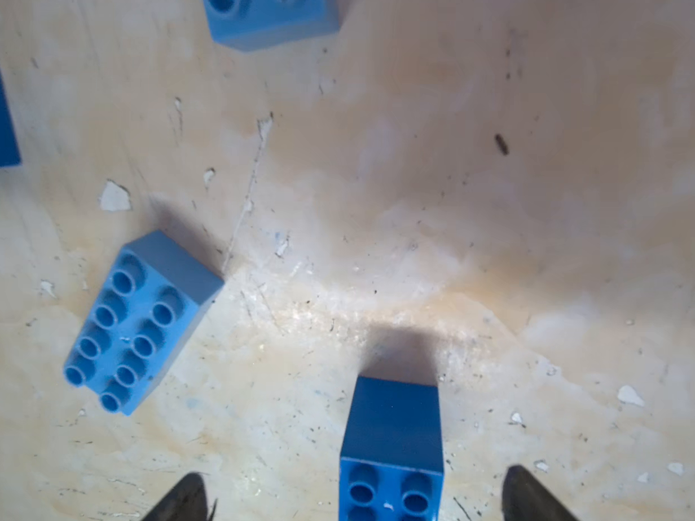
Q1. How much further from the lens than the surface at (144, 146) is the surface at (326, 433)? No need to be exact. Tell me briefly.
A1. The extra depth of the surface at (326, 433) over the surface at (144, 146) is 26 mm.

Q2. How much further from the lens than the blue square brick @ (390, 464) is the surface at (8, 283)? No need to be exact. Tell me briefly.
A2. The extra depth of the surface at (8, 283) over the blue square brick @ (390, 464) is 54 mm.

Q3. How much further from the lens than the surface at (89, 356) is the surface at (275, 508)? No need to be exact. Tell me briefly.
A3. The extra depth of the surface at (275, 508) over the surface at (89, 356) is 41 mm.

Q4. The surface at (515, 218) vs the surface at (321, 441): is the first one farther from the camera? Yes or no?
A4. no

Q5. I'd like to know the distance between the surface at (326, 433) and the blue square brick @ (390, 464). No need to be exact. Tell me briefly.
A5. The distance of the surface at (326, 433) from the blue square brick @ (390, 464) is about 55 mm.

